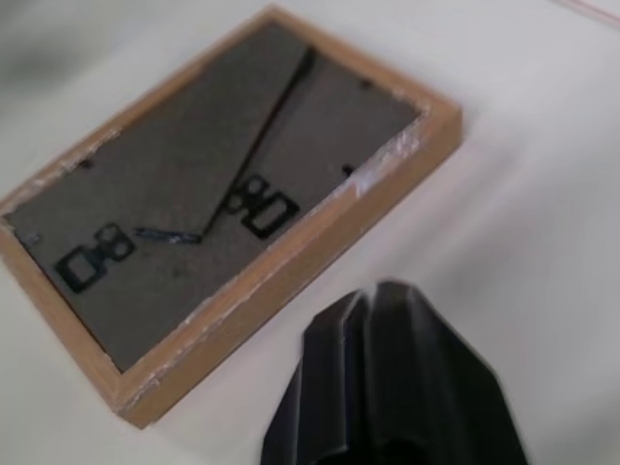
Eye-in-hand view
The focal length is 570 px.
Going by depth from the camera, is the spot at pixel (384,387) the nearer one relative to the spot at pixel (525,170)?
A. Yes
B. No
A
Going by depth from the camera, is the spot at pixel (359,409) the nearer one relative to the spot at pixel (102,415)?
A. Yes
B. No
A
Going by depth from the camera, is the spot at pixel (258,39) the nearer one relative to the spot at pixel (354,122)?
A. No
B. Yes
A
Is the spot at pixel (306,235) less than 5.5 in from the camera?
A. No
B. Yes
A
